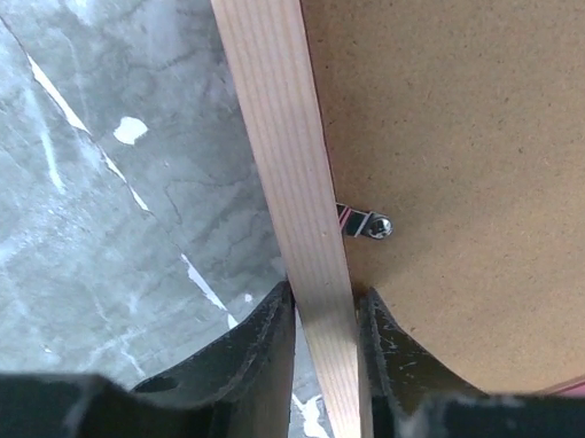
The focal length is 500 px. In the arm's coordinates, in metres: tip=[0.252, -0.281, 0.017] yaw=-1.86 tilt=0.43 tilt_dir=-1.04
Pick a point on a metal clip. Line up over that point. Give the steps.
Metal clip: pixel (360, 223)
Spot straight below the gripper: (330, 294)
Gap right in the picture ≈ 0.009 m
Gap up in the picture ≈ 0.023 m
Picture right, in the arm's axes = (cos(yaw), sin(yaw)) = (cos(-1.86), sin(-1.86)) = (-0.285, -0.958)
Picture up, in the arm's axes = (-sin(yaw), cos(yaw)) = (0.958, -0.285)
Move = gap right × picture right + gap up × picture up = 0.009 × (-0.285, -0.958) + 0.023 × (0.958, -0.285) = (0.019, -0.015) m
New position = tip + move = (0.252, -0.281) + (0.019, -0.015) = (0.271, -0.296) m
Length of the move = √(0.019² + (-0.015)²) = 0.024 m
Lined up to begin with (within 0.02 m)? 0.024 ≥ 0.02, so no
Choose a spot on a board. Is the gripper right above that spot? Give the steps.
Board: pixel (579, 107)
Spot straight below the gripper: (330, 294)
Gap right in the picture ≈ 0.071 m
Gap up in the picture ≈ 0.053 m
Picture right, in the arm's axes = (cos(yaw), sin(yaw)) = (cos(-1.86), sin(-1.86)) = (-0.285, -0.958)
Picture up, in the arm's axes = (-sin(yaw), cos(yaw)) = (0.958, -0.285)
Move = gap right × picture right + gap up × picture up = 0.071 × (-0.285, -0.958) + 0.053 × (0.958, -0.285) = (0.031, -0.083) m
New position = tip + move = (0.252, -0.281) + (0.031, -0.083) = (0.283, -0.364) m
Length of the move = √(0.031² + (-0.083)²) = 0.089 m
Lined up (within 0.02 m)? 0.089 ≥ 0.02, so no
